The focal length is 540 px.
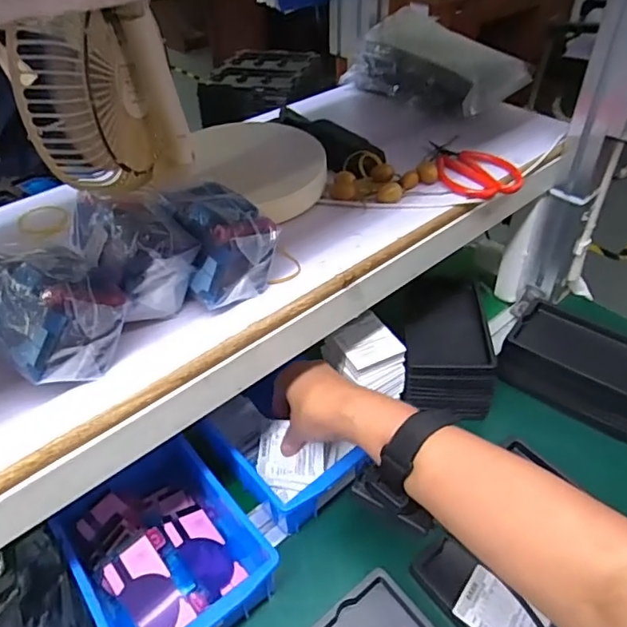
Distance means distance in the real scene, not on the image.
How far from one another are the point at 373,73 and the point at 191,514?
0.556 m

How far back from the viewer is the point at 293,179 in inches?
20.15

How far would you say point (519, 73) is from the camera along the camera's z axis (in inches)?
25.35

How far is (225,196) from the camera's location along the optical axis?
406mm

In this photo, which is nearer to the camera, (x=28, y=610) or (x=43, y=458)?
(x=43, y=458)

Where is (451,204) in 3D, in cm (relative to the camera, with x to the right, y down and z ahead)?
(13.0, -10.3, 50.3)

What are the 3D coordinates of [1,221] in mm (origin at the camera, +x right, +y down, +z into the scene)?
(-288, -85, 496)

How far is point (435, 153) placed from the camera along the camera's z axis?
0.577 m

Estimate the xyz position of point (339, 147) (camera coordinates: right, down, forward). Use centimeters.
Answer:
(2.6, -16.9, 54.2)

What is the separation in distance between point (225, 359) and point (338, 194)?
0.215 metres

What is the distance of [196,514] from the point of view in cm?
50.4

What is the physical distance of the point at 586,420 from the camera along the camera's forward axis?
593 mm

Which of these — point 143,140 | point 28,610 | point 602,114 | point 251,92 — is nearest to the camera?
point 28,610

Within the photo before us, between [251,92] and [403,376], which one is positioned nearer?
[403,376]

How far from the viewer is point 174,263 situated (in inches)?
14.39

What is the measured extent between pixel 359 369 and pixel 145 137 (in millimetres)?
297

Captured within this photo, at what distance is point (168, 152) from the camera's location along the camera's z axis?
504 mm

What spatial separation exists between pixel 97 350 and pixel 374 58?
518 millimetres

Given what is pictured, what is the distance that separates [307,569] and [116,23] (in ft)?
1.615

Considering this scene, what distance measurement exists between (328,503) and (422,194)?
1.028 feet

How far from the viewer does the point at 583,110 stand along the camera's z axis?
0.567 metres

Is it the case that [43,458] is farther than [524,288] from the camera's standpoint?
No

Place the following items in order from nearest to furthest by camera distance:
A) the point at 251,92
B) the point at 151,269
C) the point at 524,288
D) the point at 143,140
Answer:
the point at 151,269 < the point at 143,140 < the point at 524,288 < the point at 251,92
